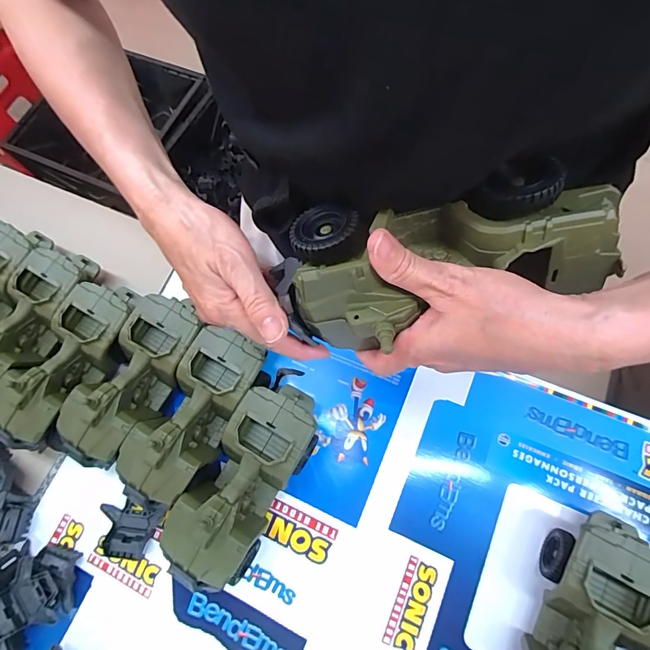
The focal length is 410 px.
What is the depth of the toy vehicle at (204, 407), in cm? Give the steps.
Opposite edges: (246, 340), (140, 492)
Real size: about 19.5 cm
Apparent size = sqrt((246 - 140)^2 + (492 - 340)^2) = 185 px
Depth = focal length * real size / apparent size = 410 * 19.5 / 185 = 43.2 cm
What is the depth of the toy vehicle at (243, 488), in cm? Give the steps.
Opposite edges: (293, 386), (184, 584)
Real size: about 22.2 cm
Apparent size = sqrt((293 - 184)^2 + (584 - 386)^2) = 226 px
Depth = focal length * real size / apparent size = 410 * 22.2 / 226 = 40.3 cm
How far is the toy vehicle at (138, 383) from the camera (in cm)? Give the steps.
Opposite edges: (189, 304), (79, 462)
Real size: about 21.0 cm
Apparent size = sqrt((189 - 79)^2 + (462 - 304)^2) = 193 px
Depth = focal length * real size / apparent size = 410 * 21.0 / 193 = 44.6 cm
